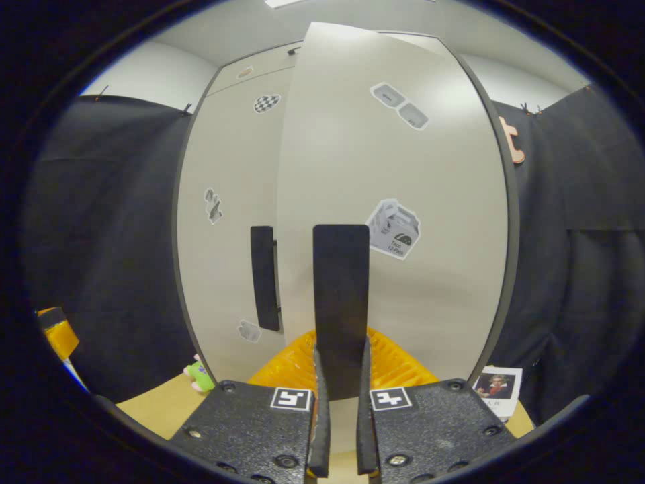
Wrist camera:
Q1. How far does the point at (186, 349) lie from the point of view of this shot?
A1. Looks like 33.5 inches.

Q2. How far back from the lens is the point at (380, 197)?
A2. The point at (380, 197) sits about 6.5 inches away.

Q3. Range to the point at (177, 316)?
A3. It's 33.6 inches away.

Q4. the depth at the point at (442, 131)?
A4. About 6.7 inches.

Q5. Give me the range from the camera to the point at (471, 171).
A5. Roughly 6.8 inches.

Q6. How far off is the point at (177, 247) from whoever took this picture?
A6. Around 12.6 inches.

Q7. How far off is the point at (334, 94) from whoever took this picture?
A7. 6.0 inches from the camera.

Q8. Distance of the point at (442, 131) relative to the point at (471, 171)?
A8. About 2.2 inches, straight-line.

